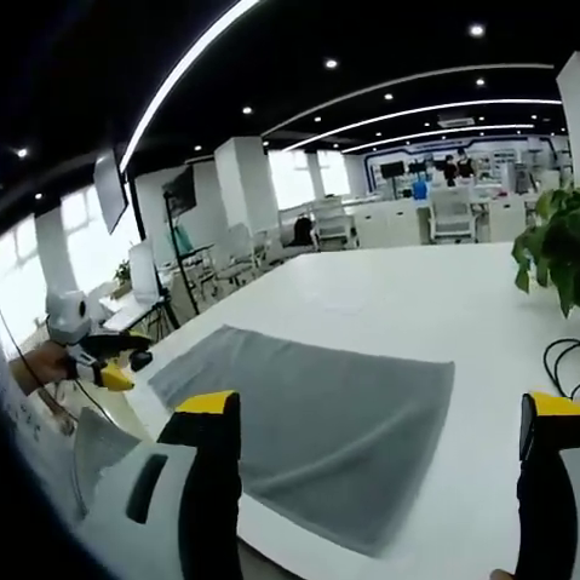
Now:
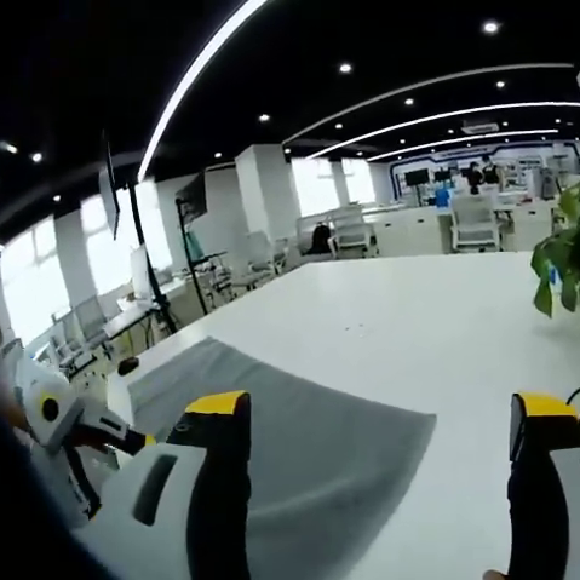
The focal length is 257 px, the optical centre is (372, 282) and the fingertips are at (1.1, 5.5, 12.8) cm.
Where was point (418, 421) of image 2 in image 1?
[440, 370]
